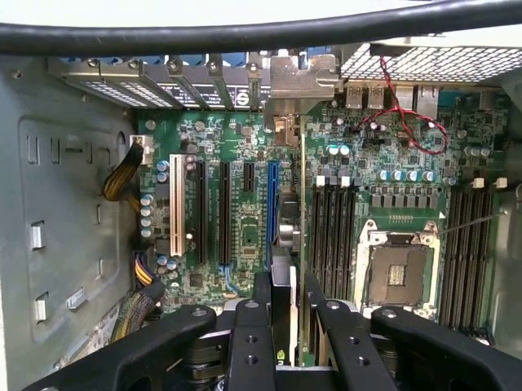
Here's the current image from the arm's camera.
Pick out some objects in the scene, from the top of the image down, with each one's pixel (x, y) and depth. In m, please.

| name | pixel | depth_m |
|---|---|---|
| white PCI slot | [177, 165] | 0.265 |
| blue PCIe slot | [273, 167] | 0.273 |
| black RAM slot | [249, 168] | 0.271 |
| black PCIe slot | [225, 179] | 0.272 |
| black PCIe slot | [201, 187] | 0.274 |
| black cable bundle | [114, 187] | 0.212 |
| black PCIe slot | [317, 194] | 0.277 |
| green motherboard | [377, 205] | 0.279 |
| black PCIe slot | [325, 232] | 0.283 |
| black RAM slot | [467, 247] | 0.291 |
| CPU socket | [393, 268] | 0.291 |
| black cable bundle | [136, 306] | 0.212 |

